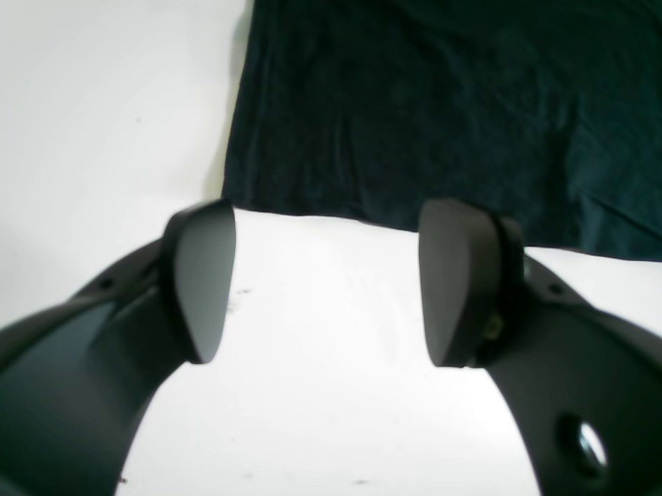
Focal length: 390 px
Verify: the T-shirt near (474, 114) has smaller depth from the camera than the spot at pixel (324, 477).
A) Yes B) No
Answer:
B)
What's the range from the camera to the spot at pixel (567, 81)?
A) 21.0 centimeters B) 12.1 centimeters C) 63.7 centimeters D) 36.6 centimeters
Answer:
D)
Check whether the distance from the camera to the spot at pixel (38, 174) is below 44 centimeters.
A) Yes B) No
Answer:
A)
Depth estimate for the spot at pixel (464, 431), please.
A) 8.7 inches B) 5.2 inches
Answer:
A)
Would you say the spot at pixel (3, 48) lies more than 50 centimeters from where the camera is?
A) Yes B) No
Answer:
B)
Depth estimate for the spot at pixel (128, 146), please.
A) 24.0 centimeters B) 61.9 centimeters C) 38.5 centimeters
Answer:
A)
